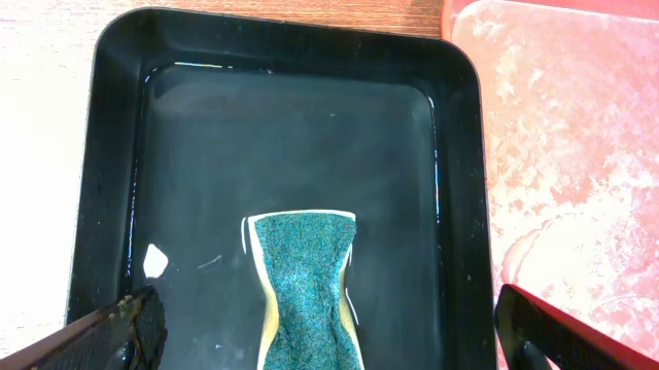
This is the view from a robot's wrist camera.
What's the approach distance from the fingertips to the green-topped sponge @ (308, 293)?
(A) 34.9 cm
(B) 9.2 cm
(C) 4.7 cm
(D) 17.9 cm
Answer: C
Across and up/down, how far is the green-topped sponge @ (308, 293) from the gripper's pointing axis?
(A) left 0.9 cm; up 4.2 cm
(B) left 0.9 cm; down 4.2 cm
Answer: B
